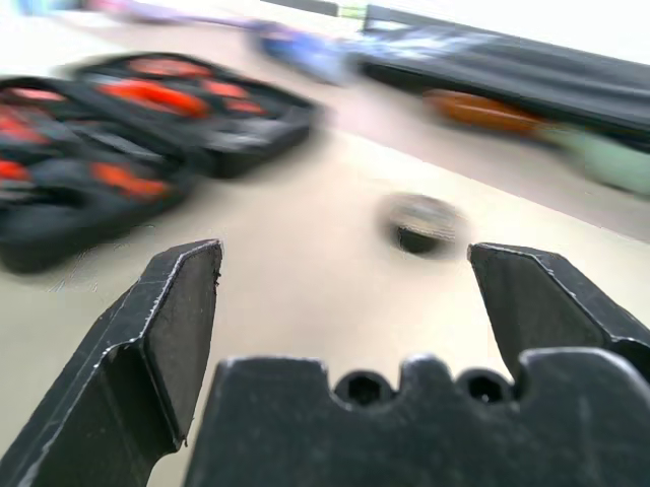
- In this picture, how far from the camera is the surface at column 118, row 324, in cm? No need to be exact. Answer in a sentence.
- Looking through the camera, the surface at column 118, row 324 is about 6cm away.
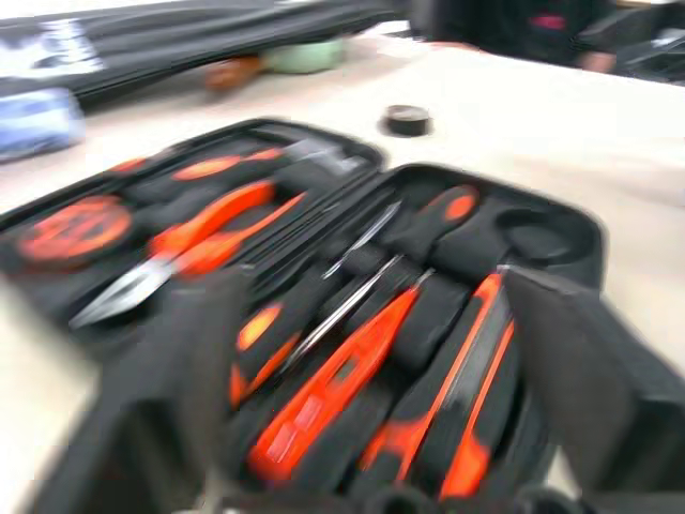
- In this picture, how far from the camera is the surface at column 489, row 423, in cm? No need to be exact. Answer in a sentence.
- Looking through the camera, the surface at column 489, row 423 is about 15cm away.
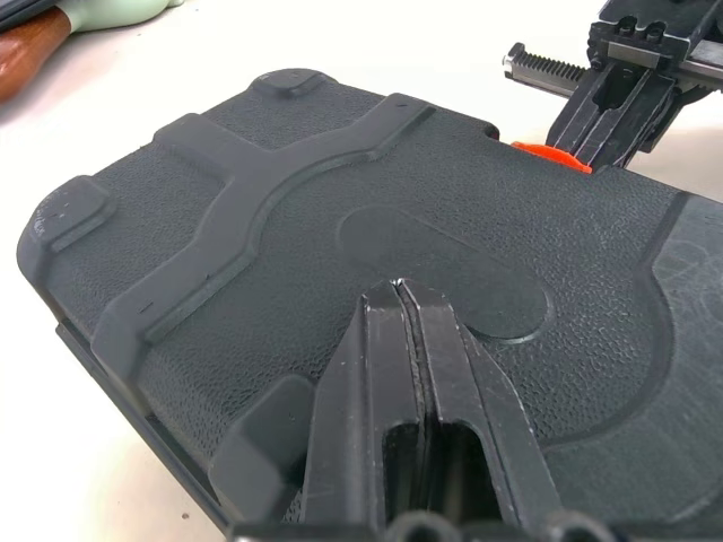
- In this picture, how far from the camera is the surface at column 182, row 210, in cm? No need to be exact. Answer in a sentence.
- Looking through the camera, the surface at column 182, row 210 is about 14cm away.
